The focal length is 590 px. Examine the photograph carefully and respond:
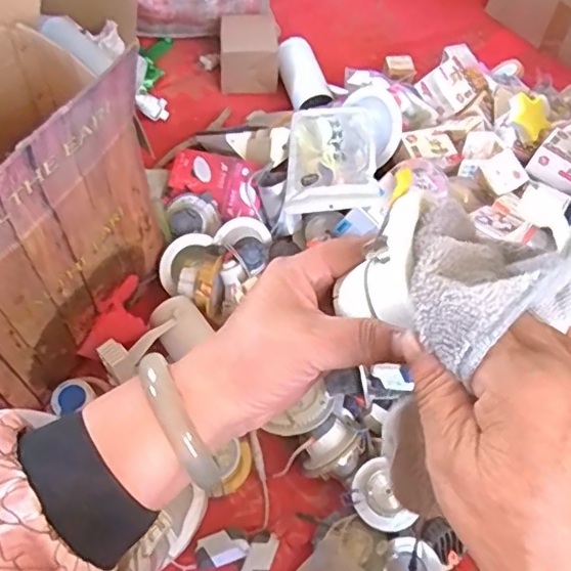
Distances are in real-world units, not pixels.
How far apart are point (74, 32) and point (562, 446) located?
1103 mm

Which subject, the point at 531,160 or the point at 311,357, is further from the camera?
the point at 531,160

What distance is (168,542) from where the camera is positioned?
712 mm

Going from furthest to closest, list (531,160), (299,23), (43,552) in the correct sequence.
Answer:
(299,23) > (531,160) > (43,552)

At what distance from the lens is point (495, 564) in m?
0.198

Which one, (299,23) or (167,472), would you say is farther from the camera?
(299,23)

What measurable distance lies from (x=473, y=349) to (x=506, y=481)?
4.7cm

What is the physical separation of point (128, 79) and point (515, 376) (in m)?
0.512

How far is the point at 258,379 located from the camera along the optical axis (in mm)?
274

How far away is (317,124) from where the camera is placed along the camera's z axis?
972 millimetres

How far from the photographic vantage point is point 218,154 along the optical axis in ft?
3.261

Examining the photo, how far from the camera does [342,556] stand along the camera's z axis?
2.354 ft

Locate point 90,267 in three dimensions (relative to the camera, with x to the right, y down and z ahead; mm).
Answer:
(-237, -22, 715)

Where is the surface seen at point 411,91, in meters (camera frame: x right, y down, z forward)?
(0.222, -0.341, 1.033)

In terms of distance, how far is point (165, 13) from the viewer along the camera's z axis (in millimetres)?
1136

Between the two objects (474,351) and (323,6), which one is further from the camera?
(323,6)

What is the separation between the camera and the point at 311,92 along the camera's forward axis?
44.15 inches

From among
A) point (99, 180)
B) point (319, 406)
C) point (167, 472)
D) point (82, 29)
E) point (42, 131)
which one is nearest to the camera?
point (167, 472)

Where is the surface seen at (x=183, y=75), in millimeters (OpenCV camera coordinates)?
(-207, -427, 1193)

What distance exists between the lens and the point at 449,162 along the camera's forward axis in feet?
3.131

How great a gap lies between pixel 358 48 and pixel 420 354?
1168mm

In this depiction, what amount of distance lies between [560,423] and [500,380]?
0.024m

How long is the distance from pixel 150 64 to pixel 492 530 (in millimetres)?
1155
